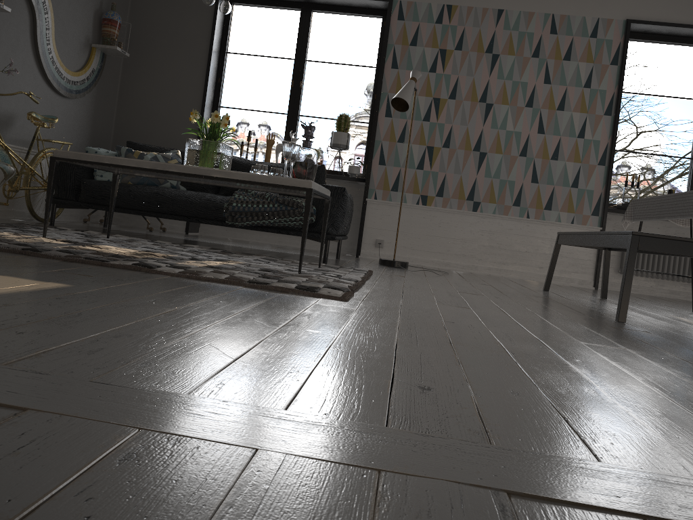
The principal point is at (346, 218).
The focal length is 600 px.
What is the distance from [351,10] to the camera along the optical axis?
6.29m

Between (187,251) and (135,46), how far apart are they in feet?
11.8

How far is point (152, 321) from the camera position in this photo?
1.48 meters

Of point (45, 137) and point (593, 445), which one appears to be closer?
point (593, 445)

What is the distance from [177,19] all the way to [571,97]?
4094mm

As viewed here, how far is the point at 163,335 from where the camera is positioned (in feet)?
4.42

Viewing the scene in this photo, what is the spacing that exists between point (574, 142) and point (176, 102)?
4040 mm

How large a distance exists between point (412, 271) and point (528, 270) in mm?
1617

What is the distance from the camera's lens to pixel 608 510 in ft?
2.35

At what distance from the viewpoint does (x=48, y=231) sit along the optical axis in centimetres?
371

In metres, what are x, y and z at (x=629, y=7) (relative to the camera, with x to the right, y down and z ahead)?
(2.74, -2.05, 5.81)

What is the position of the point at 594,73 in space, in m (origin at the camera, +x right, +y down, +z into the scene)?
(2.41, -1.42, 5.82)

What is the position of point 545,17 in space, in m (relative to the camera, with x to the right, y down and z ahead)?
(1.95, -1.98, 5.89)

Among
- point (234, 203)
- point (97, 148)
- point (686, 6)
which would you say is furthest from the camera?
point (686, 6)

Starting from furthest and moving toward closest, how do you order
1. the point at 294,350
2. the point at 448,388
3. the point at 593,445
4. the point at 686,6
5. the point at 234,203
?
the point at 686,6, the point at 234,203, the point at 294,350, the point at 448,388, the point at 593,445

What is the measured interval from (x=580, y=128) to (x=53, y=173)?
15.4ft

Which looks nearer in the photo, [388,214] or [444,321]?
[444,321]

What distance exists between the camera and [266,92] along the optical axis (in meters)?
37.9

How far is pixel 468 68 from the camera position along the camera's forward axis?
5954 mm

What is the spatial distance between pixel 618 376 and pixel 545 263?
4445 millimetres

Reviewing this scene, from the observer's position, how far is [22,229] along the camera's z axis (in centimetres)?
370

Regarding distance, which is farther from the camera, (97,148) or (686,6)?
(686,6)

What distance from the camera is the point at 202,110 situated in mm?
6193
